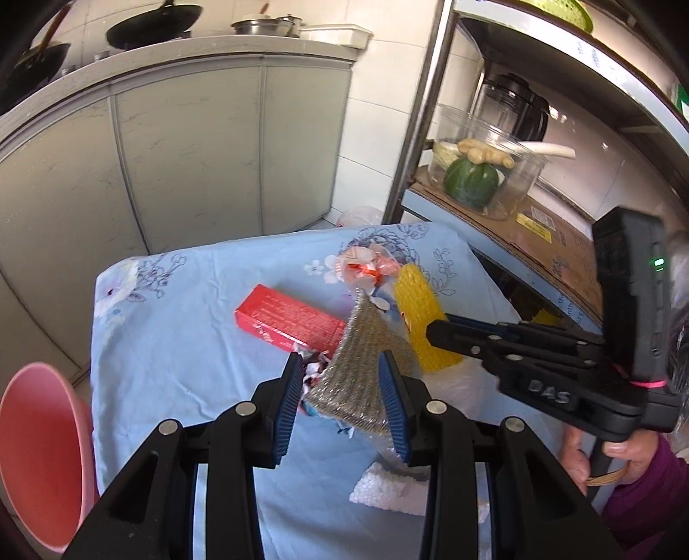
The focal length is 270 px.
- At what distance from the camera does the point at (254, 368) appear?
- roughly 21.8 cm
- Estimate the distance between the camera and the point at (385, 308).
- roughly 28.8 cm
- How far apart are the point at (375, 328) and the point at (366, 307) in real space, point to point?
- roughly 1.9 cm
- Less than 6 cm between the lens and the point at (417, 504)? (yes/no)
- no
